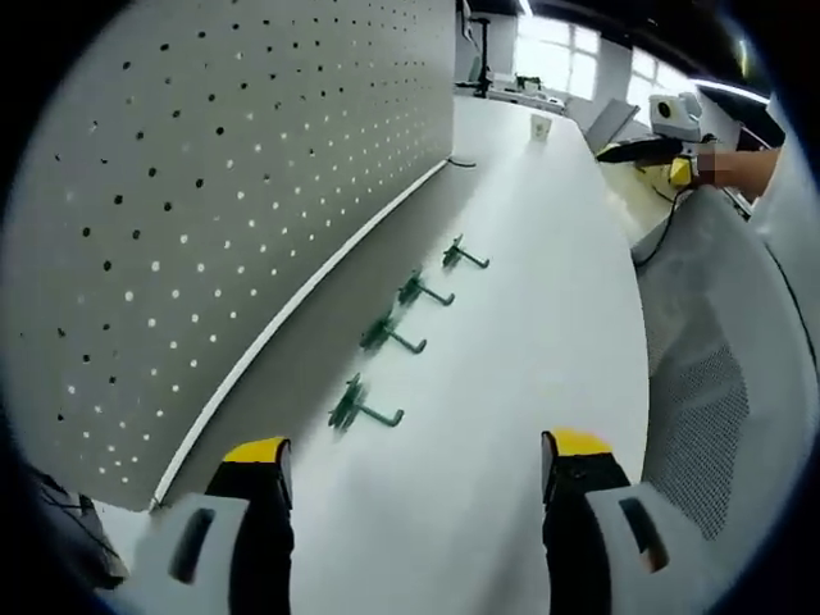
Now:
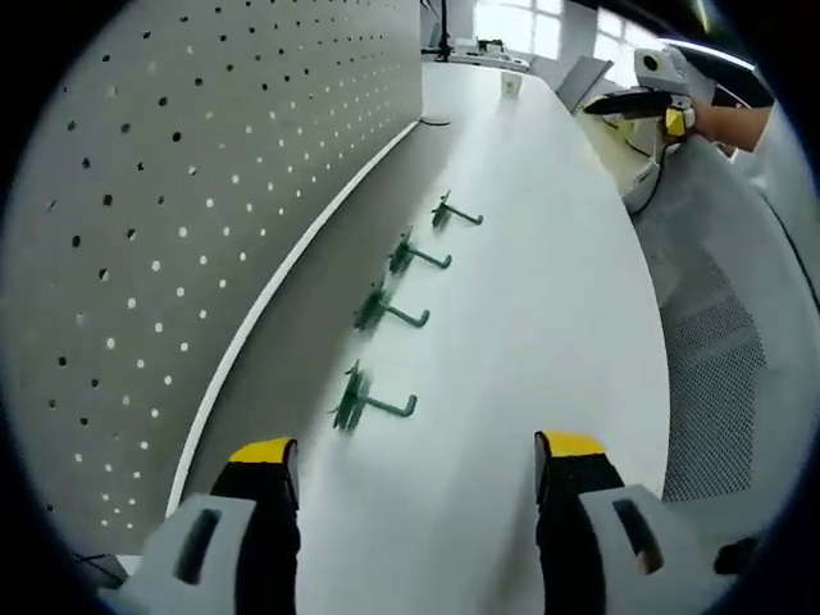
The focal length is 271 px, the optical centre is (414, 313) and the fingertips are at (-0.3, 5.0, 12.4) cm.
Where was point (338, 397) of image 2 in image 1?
[336, 401]
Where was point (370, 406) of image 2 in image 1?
[363, 413]
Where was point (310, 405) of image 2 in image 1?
[309, 408]
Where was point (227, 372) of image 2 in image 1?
[230, 386]
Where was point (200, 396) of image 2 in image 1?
[202, 404]
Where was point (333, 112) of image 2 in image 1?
[359, 142]
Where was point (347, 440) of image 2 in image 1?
[340, 440]
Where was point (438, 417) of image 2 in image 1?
[427, 429]
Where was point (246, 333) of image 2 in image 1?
[254, 354]
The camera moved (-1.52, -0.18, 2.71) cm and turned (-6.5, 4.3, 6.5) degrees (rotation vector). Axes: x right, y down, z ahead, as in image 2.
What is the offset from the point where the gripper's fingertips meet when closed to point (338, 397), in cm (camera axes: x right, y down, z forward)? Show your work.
In image 1: (336, 401)
Lens distortion: too large to triangulate
Depth by eye ≈ 16.4 cm
Right of the camera ≈ -4.9 cm
Down from the camera ≈ 5.4 cm
Offset = (right, down, depth) - fingertips = (-4.9, 5.4, 16.4) - (-0.3, 5.0, 12.4) = (-4.6, 0.4, 4.0) cm
Would the fingertips close on that exact spot? no
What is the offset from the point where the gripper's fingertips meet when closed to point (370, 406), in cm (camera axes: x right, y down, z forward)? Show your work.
In image 1: (363, 413)
Lens distortion: too large to triangulate
Depth by eye ≈ 16.1 cm
Right of the camera ≈ -2.7 cm
Down from the camera ≈ 5.8 cm
Offset = (right, down, depth) - fingertips = (-2.7, 5.8, 16.1) - (-0.3, 5.0, 12.4) = (-2.4, 0.8, 3.7) cm
Would the fingertips close on that exact spot? no
